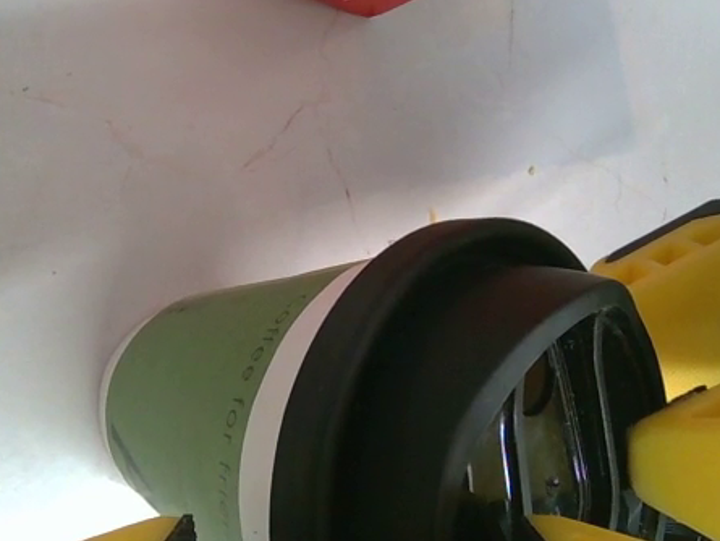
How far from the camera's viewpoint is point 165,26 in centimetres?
19.2

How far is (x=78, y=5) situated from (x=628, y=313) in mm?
160

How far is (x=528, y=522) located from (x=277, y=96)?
170 mm

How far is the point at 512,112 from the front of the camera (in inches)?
12.12

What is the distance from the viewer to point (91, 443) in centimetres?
17.2

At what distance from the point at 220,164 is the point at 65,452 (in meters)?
0.10

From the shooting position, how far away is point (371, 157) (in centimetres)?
24.6

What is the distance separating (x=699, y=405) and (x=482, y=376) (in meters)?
0.05

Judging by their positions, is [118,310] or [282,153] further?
[282,153]

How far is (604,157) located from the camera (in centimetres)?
36.5

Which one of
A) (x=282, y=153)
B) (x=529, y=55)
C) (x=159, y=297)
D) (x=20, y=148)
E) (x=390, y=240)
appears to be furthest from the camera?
(x=529, y=55)

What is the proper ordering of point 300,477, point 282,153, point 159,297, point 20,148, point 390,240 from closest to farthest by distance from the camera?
point 300,477 < point 20,148 < point 159,297 < point 282,153 < point 390,240

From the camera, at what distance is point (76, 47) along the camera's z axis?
0.571 ft

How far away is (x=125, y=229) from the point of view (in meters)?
0.18

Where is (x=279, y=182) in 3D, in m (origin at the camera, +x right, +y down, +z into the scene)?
(-0.028, -0.030, 0.218)

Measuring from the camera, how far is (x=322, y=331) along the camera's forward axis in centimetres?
9.4

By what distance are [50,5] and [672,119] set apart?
0.39 m

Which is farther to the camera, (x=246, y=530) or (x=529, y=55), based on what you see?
(x=529, y=55)

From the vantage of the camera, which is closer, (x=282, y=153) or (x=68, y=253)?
(x=68, y=253)

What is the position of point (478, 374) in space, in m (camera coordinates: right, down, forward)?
(0.015, 0.014, 0.083)

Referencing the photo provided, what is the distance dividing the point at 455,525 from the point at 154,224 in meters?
0.14

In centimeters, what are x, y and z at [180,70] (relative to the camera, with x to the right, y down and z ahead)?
(-5.4, -6.0, 19.5)

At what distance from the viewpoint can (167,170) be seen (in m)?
0.19
